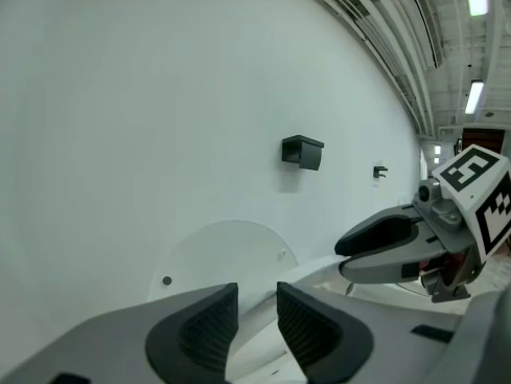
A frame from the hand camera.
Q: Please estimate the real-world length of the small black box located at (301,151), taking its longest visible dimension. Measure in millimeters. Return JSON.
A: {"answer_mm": 185}
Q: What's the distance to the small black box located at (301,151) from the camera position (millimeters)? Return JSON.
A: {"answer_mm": 603}
